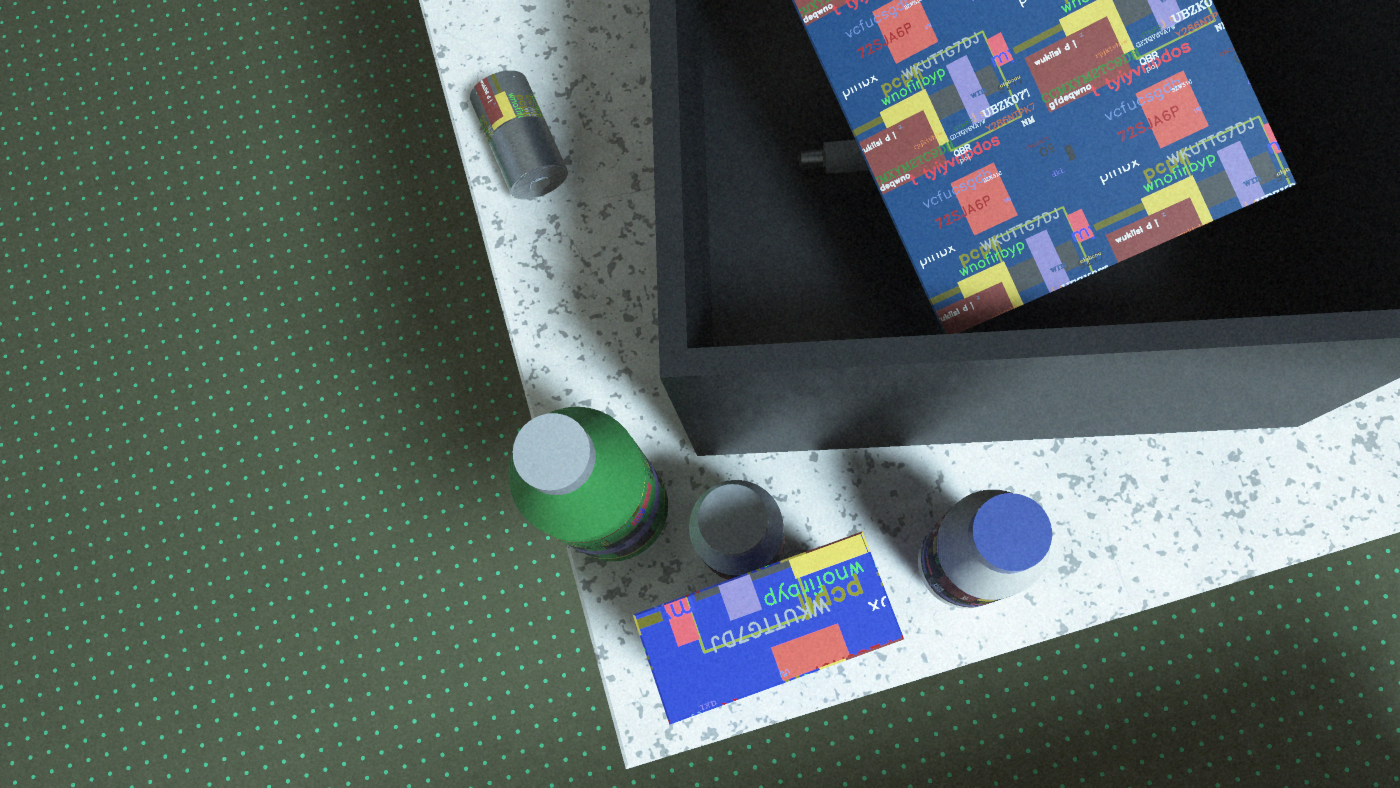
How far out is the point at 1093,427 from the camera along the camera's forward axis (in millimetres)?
571

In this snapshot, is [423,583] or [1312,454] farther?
[423,583]

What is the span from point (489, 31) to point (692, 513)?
31.7 centimetres

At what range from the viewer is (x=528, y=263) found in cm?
64.1

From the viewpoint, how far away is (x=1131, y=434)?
59.3cm

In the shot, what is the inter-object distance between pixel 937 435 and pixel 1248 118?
196mm

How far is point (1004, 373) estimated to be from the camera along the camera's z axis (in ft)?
1.501

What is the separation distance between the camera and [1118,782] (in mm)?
1233

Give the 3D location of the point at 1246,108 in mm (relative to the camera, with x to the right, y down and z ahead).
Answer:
(220, -115, 476)

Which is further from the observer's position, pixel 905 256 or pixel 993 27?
pixel 905 256

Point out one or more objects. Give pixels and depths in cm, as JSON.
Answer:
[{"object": "box", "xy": [767, 627], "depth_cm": 41.8}]

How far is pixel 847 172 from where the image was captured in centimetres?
63.5

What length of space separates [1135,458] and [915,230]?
6.93 inches

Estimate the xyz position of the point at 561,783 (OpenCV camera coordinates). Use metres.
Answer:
(-0.149, 0.420, 1.277)

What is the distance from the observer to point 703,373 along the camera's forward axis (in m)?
0.444

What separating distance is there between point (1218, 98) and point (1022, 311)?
0.158 metres

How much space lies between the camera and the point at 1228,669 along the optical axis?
1.249 m

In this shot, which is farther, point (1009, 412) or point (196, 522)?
point (196, 522)
